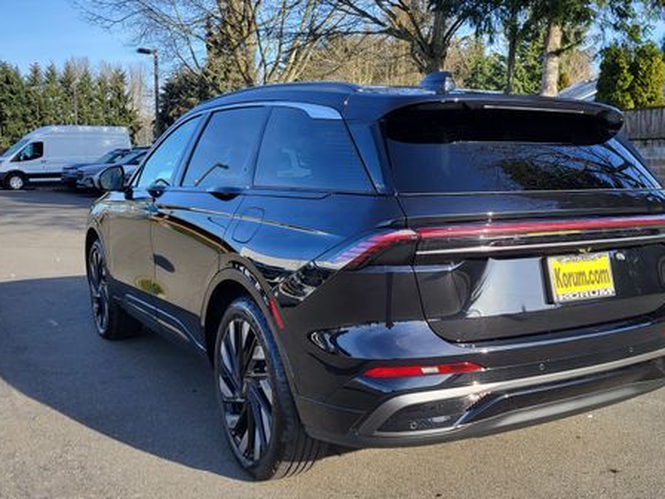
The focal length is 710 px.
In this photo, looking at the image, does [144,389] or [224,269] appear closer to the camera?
[224,269]

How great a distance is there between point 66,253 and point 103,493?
8.41 meters

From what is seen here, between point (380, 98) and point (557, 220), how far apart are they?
0.87 meters

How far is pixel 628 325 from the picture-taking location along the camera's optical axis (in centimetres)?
297

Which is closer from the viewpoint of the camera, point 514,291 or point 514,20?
point 514,291

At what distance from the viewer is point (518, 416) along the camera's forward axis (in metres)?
2.67

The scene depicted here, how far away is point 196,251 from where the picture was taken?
379 cm

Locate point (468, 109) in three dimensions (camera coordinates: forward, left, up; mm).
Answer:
(2886, -554, 570)

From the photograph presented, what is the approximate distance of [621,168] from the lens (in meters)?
3.19

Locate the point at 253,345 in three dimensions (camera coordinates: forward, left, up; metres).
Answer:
(3.20, 0.35, -0.43)

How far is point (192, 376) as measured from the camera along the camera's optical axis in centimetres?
477

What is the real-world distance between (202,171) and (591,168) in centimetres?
213

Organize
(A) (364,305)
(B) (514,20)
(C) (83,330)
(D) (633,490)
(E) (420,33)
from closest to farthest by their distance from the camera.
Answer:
(A) (364,305)
(D) (633,490)
(C) (83,330)
(B) (514,20)
(E) (420,33)

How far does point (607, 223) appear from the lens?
9.40 feet

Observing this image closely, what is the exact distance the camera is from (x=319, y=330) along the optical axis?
268cm

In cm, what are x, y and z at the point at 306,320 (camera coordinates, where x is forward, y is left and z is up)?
(274, 10, -27)

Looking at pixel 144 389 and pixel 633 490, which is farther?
pixel 144 389

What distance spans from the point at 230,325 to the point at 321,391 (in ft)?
2.70

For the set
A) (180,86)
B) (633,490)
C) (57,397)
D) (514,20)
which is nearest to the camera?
(633,490)

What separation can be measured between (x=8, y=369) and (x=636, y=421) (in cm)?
410

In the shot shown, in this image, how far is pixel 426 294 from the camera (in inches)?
100

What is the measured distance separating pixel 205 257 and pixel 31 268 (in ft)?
21.8

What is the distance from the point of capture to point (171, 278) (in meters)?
4.19
